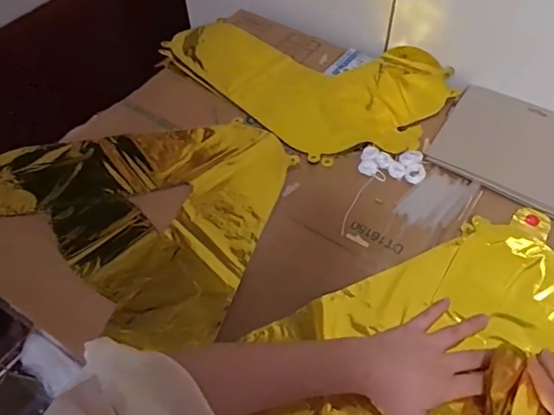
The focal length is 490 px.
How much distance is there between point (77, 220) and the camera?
1.902ft

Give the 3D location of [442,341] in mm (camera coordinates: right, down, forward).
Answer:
(162, 131, 475)

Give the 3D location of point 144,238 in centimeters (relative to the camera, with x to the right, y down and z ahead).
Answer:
(-15.0, 3.6, 55.7)

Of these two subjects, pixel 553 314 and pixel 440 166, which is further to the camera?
pixel 440 166

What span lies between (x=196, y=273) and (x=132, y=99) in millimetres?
327

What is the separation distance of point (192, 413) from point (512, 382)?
296mm

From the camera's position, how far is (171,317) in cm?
50.8

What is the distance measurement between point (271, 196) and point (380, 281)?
164 mm

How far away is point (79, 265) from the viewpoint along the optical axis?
54.7 centimetres

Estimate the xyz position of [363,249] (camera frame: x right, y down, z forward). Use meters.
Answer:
(0.098, 0.047, 0.549)

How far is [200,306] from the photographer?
514 mm

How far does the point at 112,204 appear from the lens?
1.927 feet

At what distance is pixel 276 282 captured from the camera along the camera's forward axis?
1.702 ft

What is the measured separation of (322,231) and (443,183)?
0.16 m

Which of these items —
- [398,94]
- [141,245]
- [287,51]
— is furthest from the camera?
[287,51]

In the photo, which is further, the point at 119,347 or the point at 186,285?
the point at 186,285

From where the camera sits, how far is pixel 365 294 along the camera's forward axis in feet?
1.68

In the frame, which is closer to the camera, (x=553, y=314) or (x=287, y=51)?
(x=553, y=314)

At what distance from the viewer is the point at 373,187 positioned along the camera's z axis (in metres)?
0.59

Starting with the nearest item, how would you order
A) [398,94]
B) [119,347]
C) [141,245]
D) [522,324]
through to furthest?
[119,347] < [522,324] < [141,245] < [398,94]

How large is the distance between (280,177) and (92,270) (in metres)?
0.24

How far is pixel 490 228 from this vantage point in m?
0.55

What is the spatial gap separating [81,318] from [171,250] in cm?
13.4
